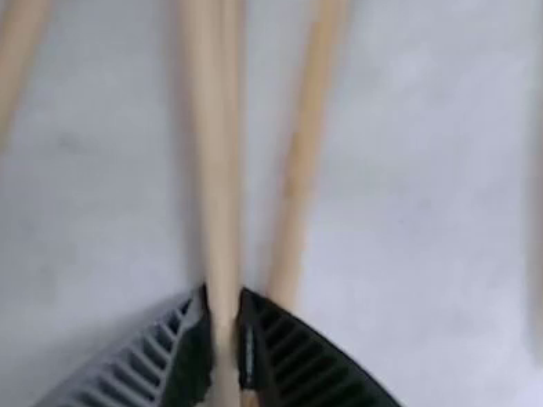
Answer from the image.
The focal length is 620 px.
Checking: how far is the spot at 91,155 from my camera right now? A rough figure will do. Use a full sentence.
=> The spot at 91,155 is at a depth of 0.13 m.
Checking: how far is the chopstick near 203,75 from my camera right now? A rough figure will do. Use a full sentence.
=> The chopstick near 203,75 is at a depth of 0.13 m.
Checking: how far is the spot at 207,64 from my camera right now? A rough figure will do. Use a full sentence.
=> The spot at 207,64 is at a depth of 0.13 m.
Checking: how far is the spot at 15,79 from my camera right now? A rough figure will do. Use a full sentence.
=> The spot at 15,79 is at a depth of 0.12 m.
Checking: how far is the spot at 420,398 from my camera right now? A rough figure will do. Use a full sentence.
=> The spot at 420,398 is at a depth of 0.18 m.
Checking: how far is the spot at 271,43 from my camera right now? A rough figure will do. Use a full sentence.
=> The spot at 271,43 is at a depth of 0.13 m.
